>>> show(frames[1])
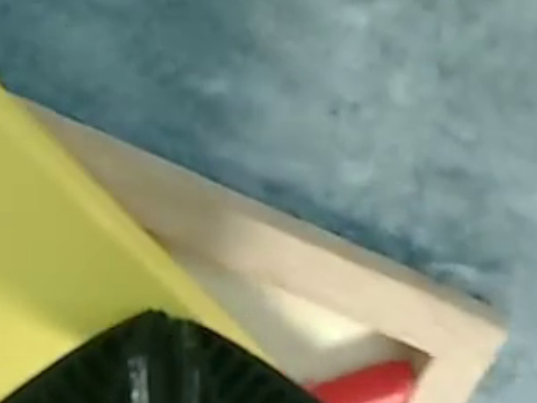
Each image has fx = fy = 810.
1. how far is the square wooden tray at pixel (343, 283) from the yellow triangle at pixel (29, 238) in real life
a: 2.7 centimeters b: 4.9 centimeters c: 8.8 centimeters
b: 4.9 centimeters
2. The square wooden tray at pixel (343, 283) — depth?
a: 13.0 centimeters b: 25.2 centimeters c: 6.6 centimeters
a: 13.0 centimeters
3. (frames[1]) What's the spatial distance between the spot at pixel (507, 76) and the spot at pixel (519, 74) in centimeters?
0.2 centimeters
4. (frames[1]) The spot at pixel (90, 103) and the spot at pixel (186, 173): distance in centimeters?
1.9 centimeters
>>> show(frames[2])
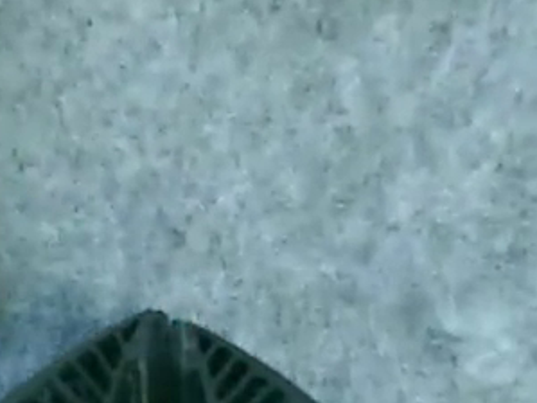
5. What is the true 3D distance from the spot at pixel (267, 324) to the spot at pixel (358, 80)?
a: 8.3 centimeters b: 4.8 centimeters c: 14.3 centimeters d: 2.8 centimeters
b: 4.8 centimeters
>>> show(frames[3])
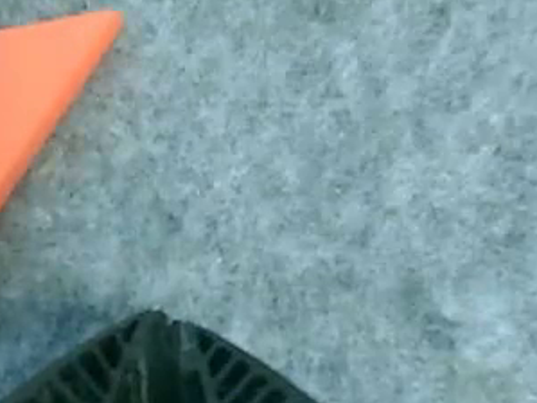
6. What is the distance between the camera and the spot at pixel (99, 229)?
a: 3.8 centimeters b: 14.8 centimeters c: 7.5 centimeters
b: 14.8 centimeters
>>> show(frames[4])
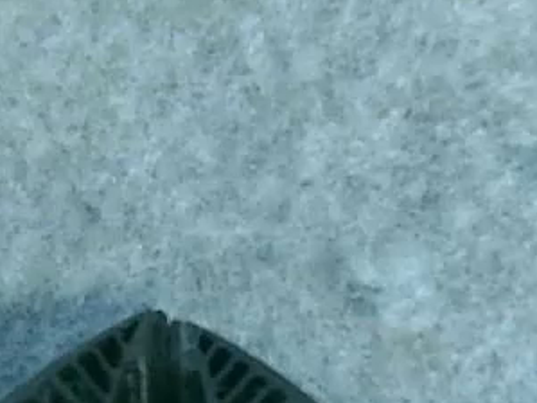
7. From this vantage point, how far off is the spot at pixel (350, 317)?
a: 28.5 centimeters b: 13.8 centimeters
b: 13.8 centimeters
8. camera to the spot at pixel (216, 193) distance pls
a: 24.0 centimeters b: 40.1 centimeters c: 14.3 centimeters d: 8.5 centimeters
c: 14.3 centimeters
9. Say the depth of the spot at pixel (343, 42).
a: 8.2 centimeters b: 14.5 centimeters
b: 14.5 centimeters
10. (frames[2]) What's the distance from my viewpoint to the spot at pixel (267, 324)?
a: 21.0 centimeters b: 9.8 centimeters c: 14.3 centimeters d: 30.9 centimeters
c: 14.3 centimeters
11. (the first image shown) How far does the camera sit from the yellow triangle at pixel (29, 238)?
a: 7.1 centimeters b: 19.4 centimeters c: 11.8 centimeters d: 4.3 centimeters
c: 11.8 centimeters
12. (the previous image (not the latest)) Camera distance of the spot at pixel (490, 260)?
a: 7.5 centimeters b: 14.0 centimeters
b: 14.0 centimeters
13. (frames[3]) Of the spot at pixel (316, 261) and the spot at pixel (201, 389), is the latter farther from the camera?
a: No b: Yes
a: No
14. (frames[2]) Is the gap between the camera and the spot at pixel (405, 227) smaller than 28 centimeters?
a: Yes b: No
a: Yes
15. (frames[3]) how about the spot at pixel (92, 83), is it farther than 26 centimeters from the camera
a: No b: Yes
a: No
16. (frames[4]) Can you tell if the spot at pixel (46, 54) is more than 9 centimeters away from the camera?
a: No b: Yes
b: Yes
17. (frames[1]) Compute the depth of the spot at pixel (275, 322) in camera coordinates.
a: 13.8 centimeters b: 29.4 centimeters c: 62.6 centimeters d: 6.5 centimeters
a: 13.8 centimeters
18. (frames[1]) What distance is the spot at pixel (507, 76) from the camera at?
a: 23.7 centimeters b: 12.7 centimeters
b: 12.7 centimeters
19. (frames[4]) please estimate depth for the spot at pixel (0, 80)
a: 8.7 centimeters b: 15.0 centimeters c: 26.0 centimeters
b: 15.0 centimeters
